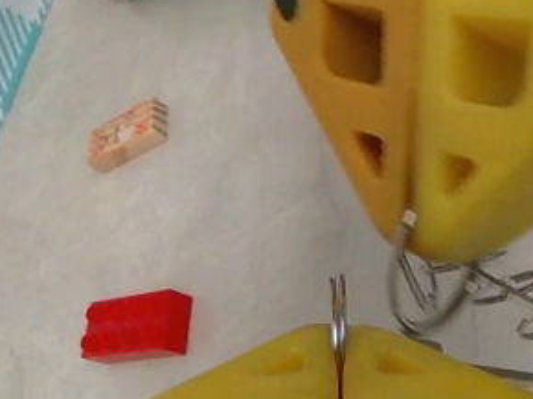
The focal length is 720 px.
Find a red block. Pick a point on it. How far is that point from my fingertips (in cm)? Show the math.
Where the fingertips would meet: pixel (341, 369), depth ≈ 9.3 cm
Red block: pixel (147, 324), depth ≈ 38.5 cm
Ahead = object depth − fingertip depth = 38.5 − 9.3 = 29.2 cm
Right of the fingertips ≈ -10.1 cm
Down from the fingertips ≈ 8.7 cm
Straight-line distance = √(ahead² + right² + down²) = √(29.2² + (-10.1)² + 8.7²) = 32.1 cm
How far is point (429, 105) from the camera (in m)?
0.088
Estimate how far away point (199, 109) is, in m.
0.473
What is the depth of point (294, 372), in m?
0.078
